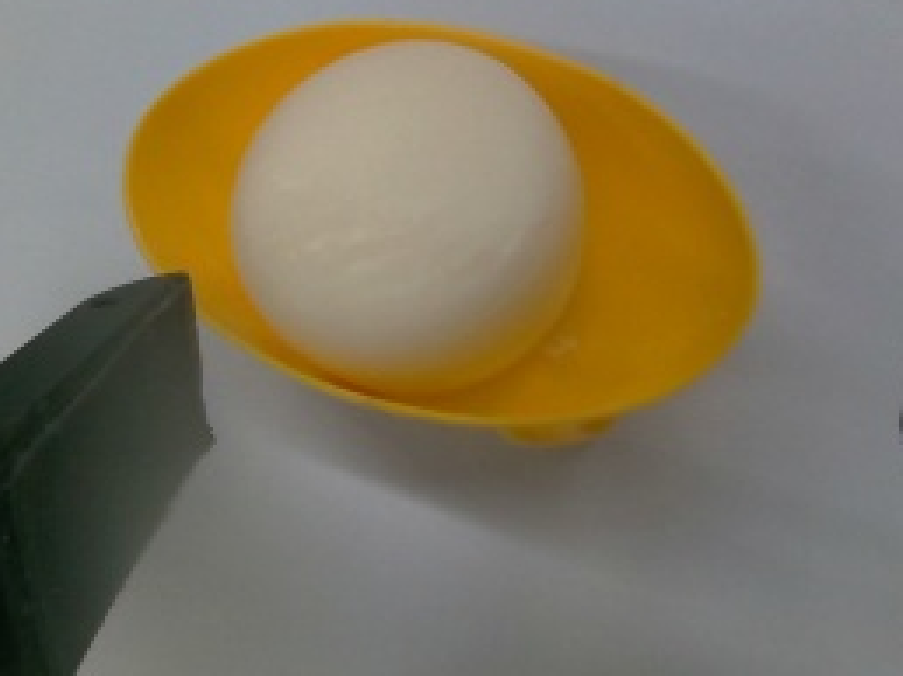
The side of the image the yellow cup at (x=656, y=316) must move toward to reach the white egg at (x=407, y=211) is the left.
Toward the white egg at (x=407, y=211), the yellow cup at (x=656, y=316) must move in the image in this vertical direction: up.
